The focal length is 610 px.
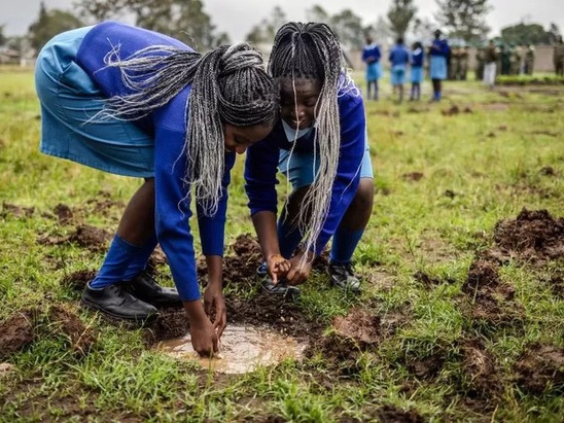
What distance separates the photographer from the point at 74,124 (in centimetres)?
272

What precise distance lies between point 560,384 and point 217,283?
1.42 metres

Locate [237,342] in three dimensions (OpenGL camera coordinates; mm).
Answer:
(-212, -616, -2884)

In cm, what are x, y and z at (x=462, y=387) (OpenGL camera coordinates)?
(70, -69, -240)

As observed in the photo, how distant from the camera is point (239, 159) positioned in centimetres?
678

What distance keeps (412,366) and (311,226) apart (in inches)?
29.7

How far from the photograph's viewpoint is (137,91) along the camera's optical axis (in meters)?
2.47

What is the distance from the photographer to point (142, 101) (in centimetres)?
240

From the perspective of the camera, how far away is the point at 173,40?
8.99ft

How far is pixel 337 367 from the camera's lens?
259 centimetres

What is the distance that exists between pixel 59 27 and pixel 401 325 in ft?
242

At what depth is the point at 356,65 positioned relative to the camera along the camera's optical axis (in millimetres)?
47505

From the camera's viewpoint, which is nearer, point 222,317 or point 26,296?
point 222,317

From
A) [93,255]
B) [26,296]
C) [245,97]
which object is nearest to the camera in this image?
[245,97]

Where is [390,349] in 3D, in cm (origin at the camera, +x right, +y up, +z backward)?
(47, -60, -267)

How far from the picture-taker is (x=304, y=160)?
3.16 m

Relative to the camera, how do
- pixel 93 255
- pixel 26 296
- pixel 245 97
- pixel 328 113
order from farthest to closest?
1. pixel 93 255
2. pixel 26 296
3. pixel 328 113
4. pixel 245 97

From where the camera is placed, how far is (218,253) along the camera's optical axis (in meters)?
2.64

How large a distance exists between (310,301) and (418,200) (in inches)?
84.5

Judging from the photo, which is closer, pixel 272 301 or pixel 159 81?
pixel 159 81

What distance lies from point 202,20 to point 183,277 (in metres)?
68.1

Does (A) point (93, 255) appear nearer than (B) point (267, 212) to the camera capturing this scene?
No

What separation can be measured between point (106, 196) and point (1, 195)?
83 cm
